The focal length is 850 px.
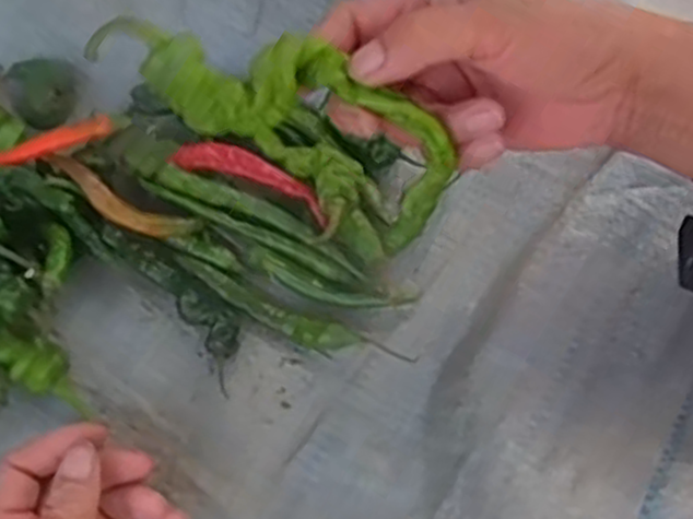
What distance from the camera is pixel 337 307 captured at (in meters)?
0.43

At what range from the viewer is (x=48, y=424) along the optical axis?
41.4 centimetres

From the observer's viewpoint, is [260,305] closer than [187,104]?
No

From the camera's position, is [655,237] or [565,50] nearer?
[565,50]

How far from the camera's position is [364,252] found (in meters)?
0.43

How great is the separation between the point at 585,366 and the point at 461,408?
61 millimetres

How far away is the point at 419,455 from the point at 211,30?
0.25 meters

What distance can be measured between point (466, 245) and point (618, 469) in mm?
130

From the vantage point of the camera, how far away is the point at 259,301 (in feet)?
1.43

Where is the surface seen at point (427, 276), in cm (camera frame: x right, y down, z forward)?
(4.1, 0.8, 44.4)

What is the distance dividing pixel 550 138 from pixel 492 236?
0.10 meters

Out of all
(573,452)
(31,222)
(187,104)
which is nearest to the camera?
(187,104)

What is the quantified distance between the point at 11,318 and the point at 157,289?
0.08 m

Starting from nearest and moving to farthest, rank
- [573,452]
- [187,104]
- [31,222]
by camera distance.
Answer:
[187,104] → [573,452] → [31,222]

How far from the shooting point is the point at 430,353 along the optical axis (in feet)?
1.41

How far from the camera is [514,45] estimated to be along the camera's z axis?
1.045ft

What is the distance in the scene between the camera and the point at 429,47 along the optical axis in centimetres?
31.6

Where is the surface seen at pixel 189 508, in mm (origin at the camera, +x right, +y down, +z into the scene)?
(-72, 113, 401)

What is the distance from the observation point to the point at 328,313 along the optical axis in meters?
0.44

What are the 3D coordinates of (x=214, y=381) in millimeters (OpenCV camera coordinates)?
(-65, 60, 425)

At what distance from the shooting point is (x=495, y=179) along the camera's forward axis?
451mm

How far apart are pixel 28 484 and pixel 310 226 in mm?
180
